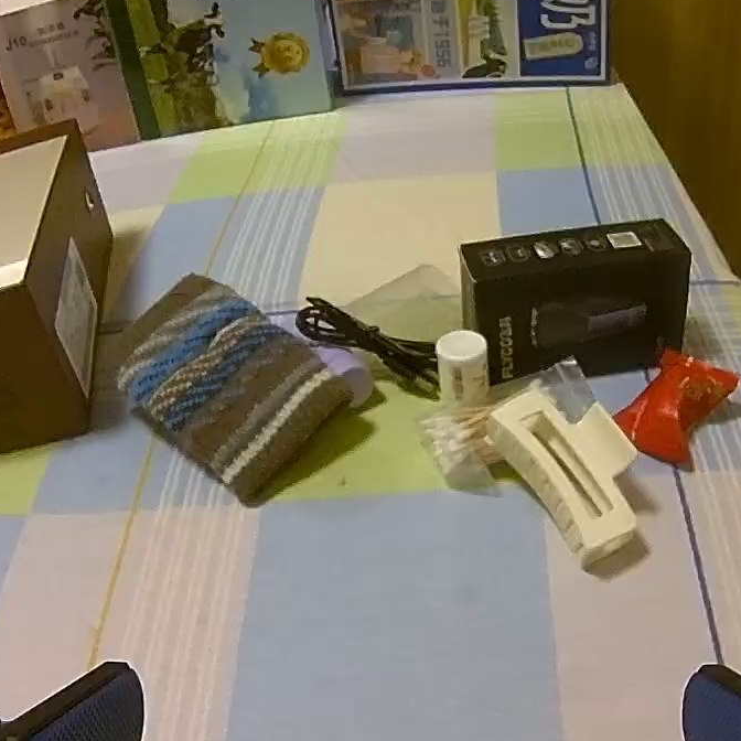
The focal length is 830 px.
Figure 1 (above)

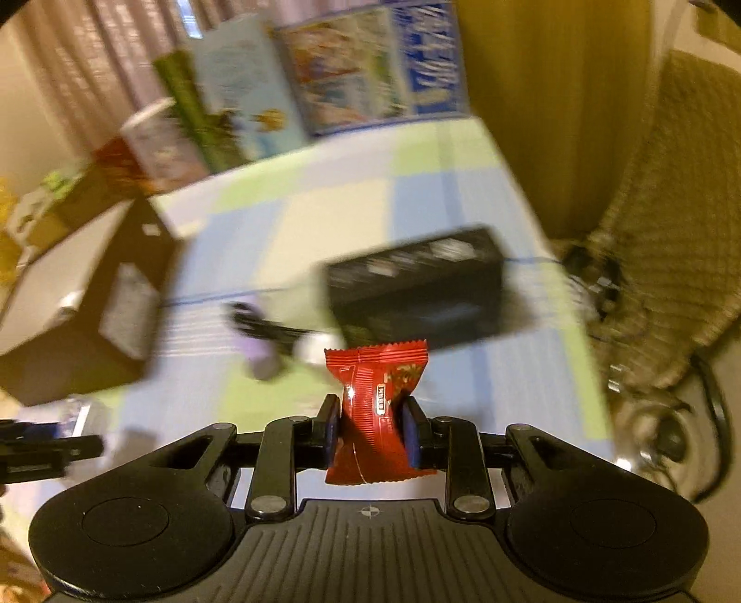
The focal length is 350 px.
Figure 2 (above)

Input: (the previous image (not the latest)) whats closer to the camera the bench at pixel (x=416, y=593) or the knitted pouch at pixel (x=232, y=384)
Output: bench
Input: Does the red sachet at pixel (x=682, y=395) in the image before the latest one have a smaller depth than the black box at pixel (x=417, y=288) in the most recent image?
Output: no
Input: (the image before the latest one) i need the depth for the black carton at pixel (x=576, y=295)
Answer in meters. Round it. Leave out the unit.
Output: 0.46
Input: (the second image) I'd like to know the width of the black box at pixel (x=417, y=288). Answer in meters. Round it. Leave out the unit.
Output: 0.12
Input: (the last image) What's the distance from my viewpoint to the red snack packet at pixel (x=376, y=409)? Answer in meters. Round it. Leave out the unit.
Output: 0.13
